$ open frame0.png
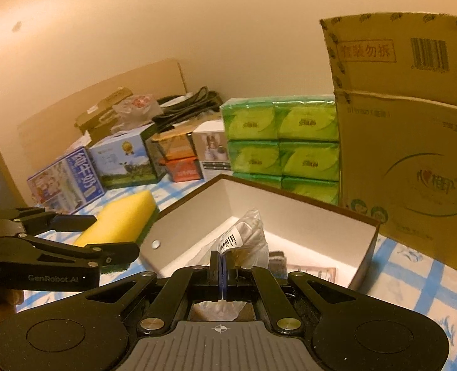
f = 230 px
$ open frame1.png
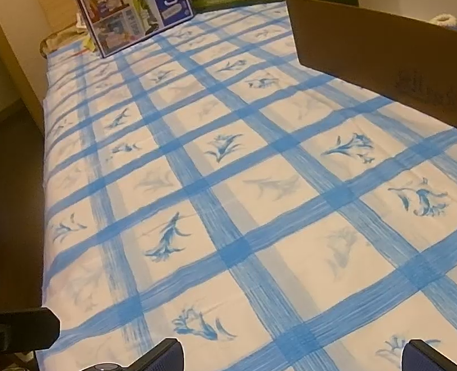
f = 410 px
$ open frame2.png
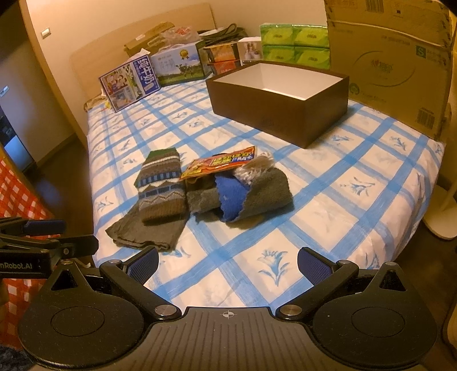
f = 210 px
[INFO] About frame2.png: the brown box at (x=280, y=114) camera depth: 17.1 in
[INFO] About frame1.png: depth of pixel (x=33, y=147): 87.3 in
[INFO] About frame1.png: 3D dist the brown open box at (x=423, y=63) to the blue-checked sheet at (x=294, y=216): 8.9 in
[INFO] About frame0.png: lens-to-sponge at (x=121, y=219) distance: 8.3 in
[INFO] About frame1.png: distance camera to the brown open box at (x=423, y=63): 16.4 in
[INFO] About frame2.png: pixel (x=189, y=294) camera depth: 11.1 in
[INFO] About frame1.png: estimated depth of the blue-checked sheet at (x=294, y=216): 15.2 in
